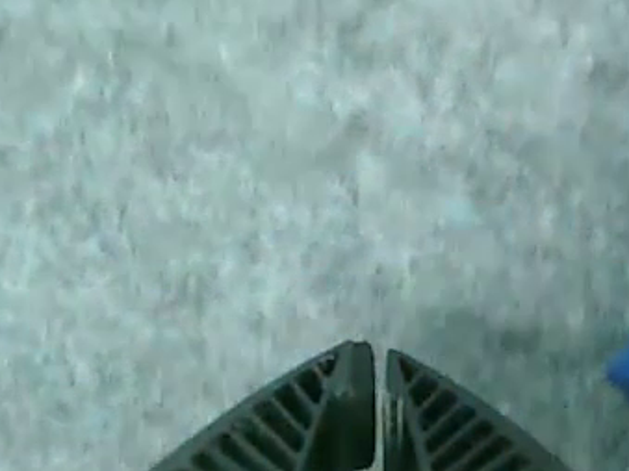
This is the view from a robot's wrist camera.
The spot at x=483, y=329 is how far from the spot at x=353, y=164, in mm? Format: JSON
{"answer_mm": 43}
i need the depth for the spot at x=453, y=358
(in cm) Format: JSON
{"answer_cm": 15.9}
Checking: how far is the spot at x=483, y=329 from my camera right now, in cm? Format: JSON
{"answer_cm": 16.0}
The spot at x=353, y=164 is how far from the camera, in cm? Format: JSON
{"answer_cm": 17.3}
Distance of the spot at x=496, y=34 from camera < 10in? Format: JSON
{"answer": true}
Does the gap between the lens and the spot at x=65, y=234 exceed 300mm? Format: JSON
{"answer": false}
